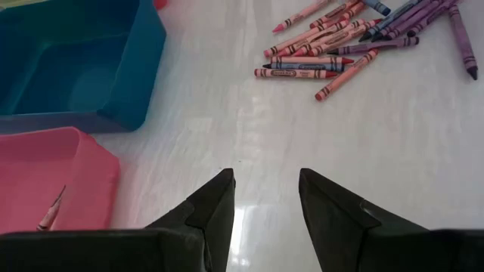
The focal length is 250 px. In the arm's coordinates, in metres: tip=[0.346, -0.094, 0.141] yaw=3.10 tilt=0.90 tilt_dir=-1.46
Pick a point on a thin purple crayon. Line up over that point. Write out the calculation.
Thin purple crayon: at (461, 35)
Going straight down, the gripper lands at: (284, 234)
Offset right in the picture ≈ 0.199 m
Offset up in the picture ≈ 0.180 m
Picture right, in the arm's axes = (cos(yaw), sin(yaw)) = (cos(3.10), sin(3.10)) = (-0.999, 0.042)
Picture up, in the arm's axes = (-sin(yaw), cos(yaw)) = (-0.042, -0.999)
Move = offset right × picture right + offset up × picture up = 0.199 × (-0.999, 0.042) + 0.180 × (-0.042, -0.999) = (-0.206, -0.171) m
New position = tip + move = (0.346, -0.094) + (-0.206, -0.171) = (0.140, -0.265) m
Length of the move = √((-0.206)² + (-0.171)²) = 0.268 m
Lined up already (within 0.02 m)? 0.268 ≥ 0.02, so no
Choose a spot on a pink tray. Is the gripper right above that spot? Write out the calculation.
Pink tray: at (53, 159)
Going straight down, the gripper lands at: (284, 234)
Offset right in the picture ≈ -0.280 m
Offset up in the picture ≈ 0.095 m
Picture right, in the arm's axes = (cos(yaw), sin(yaw)) = (cos(3.10), sin(3.10)) = (-0.999, 0.042)
Picture up, in the arm's axes = (-sin(yaw), cos(yaw)) = (-0.042, -0.999)
Move = offset right × picture right + offset up × picture up = -0.280 × (-0.999, 0.042) + 0.095 × (-0.042, -0.999) = (0.276, -0.107) m
New position = tip + move = (0.346, -0.094) + (0.276, -0.107) = (0.622, -0.201) m
Length of the move = √(0.276² + (-0.107)²) = 0.296 m
Lined up (within 0.02 m)? 0.296 ≥ 0.02, so no
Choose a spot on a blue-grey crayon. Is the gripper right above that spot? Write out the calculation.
Blue-grey crayon: at (336, 67)
Going straight down, the gripper lands at: (284, 234)
Offset right in the picture ≈ 0.072 m
Offset up in the picture ≈ 0.162 m
Picture right, in the arm's axes = (cos(yaw), sin(yaw)) = (cos(3.10), sin(3.10)) = (-0.999, 0.042)
Picture up, in the arm's axes = (-sin(yaw), cos(yaw)) = (-0.042, -0.999)
Move = offset right × picture right + offset up × picture up = 0.072 × (-0.999, 0.042) + 0.162 × (-0.042, -0.999) = (-0.079, -0.159) m
New position = tip + move = (0.346, -0.094) + (-0.079, -0.159) = (0.267, -0.253) m
Length of the move = √((-0.079)² + (-0.159)²) = 0.178 m
Lined up (within 0.02 m)? 0.178 ≥ 0.02, so no
